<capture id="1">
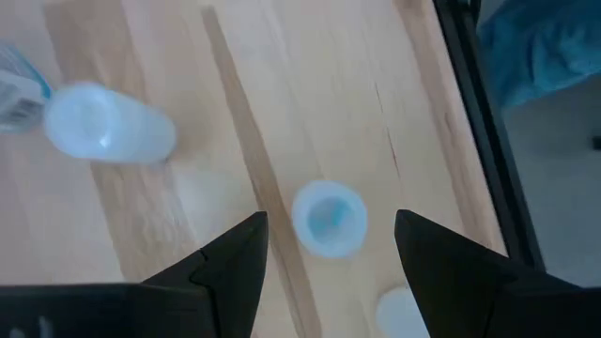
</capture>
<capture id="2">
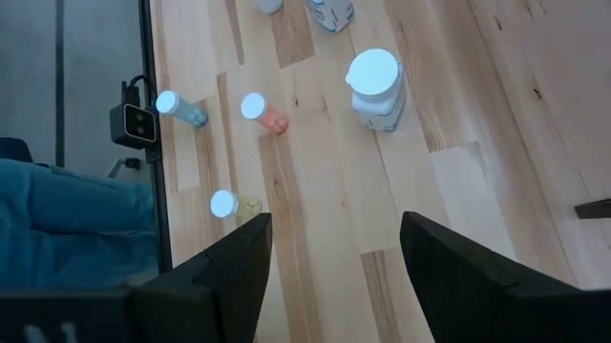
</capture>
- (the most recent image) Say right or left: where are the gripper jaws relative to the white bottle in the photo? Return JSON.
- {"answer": "right"}
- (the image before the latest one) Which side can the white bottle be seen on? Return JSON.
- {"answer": "left"}
